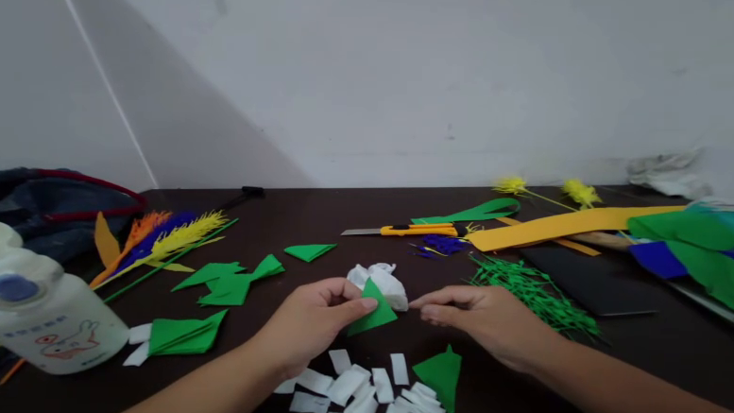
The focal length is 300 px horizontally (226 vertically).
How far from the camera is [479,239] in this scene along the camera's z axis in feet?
1.668

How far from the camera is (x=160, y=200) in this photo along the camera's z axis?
80.6 centimetres

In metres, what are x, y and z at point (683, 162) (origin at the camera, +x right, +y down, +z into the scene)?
(0.698, -0.123, 0.730)

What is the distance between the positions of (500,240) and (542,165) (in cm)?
39.1

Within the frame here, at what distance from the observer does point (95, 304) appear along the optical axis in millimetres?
250

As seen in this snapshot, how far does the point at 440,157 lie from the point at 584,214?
0.339m

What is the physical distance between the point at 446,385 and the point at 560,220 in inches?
17.82

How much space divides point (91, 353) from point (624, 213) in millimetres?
791

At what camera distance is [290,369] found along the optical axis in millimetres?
192

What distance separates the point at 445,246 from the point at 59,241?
0.611m

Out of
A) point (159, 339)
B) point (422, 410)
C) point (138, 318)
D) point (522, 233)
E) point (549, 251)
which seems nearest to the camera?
point (422, 410)

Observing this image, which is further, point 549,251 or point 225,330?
point 549,251

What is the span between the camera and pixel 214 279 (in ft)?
1.265

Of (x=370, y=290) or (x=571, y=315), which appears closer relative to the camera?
(x=370, y=290)

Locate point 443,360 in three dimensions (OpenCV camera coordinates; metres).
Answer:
(0.073, 0.195, 0.264)

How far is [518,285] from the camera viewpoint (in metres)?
0.379

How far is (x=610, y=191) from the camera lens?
76.7cm

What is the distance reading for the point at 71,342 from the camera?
0.732ft

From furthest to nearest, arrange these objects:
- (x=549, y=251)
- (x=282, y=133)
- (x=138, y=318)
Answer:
(x=282, y=133) > (x=549, y=251) > (x=138, y=318)

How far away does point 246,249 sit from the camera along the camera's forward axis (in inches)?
18.67

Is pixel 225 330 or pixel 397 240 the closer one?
pixel 225 330

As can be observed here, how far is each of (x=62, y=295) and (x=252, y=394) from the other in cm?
19.6

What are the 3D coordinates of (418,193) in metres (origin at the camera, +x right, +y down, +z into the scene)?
(0.129, -0.041, 0.775)
